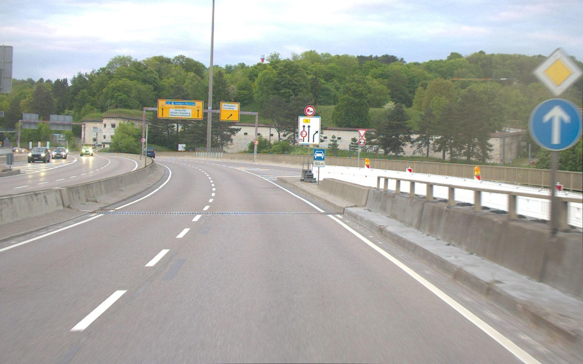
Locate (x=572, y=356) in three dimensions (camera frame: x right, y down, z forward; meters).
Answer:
(2.32, 1.46, 8.54)

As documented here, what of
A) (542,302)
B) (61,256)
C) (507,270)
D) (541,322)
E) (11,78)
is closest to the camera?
(541,322)

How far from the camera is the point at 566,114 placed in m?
11.8

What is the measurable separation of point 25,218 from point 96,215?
4844mm

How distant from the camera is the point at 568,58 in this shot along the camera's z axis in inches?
463

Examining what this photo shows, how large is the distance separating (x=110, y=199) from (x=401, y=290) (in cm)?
2555

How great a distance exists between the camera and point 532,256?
506 inches

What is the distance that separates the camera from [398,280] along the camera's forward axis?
1397 centimetres

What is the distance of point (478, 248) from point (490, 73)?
15.8 ft

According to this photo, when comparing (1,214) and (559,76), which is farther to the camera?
(1,214)

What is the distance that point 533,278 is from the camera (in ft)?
41.2

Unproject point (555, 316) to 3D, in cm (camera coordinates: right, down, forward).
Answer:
(245, 127, 958)

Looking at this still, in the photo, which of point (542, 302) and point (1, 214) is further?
point (1, 214)

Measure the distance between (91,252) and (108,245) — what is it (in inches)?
60.0

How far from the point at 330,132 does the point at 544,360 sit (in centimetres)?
5030

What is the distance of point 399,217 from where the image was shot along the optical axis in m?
25.6

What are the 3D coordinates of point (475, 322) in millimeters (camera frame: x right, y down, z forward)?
(1838, 1413, 10257)

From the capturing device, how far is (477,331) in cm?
961

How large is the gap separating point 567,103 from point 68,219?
55.8 ft

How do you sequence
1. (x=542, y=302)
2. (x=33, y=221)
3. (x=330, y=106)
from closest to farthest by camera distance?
(x=542, y=302) < (x=33, y=221) < (x=330, y=106)

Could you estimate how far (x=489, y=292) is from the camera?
39.4 ft

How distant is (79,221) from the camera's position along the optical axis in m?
26.5

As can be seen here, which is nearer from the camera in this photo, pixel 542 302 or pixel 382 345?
pixel 382 345
